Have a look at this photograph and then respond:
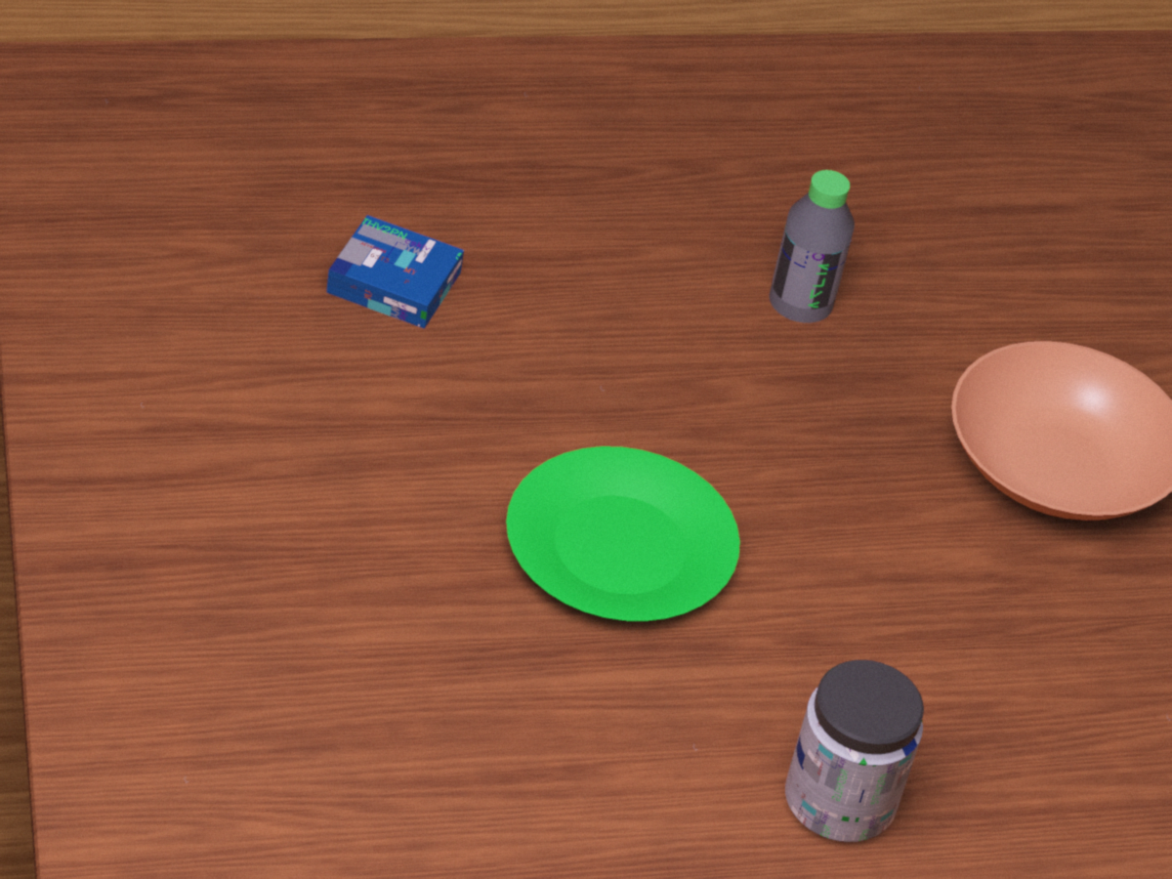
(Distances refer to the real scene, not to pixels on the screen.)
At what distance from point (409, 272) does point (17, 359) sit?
309 millimetres

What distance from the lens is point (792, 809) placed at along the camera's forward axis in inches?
81.95

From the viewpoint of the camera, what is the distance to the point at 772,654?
218.7cm

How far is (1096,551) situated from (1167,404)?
0.467 feet

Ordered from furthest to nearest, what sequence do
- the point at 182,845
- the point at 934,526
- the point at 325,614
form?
1. the point at 934,526
2. the point at 325,614
3. the point at 182,845

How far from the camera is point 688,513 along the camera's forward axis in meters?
2.26

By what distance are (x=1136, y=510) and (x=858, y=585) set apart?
0.716 ft

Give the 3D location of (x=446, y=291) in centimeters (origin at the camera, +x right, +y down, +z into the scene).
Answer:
(-10.9, -11.6, 239.9)

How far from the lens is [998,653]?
2217 mm

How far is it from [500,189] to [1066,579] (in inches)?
22.48

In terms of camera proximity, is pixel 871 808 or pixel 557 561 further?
pixel 557 561

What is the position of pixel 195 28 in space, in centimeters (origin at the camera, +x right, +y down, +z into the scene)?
(-45.4, -47.8, 356.4)

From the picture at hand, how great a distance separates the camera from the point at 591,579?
7.248 ft

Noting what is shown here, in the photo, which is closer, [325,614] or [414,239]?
[325,614]

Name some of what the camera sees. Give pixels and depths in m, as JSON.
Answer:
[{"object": "box", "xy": [395, 272], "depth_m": 2.376}, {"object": "bowl", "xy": [1066, 430], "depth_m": 2.384}]

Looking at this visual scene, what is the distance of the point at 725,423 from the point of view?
2345 millimetres

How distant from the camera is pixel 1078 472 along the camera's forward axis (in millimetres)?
2353

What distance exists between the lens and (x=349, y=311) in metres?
2.38
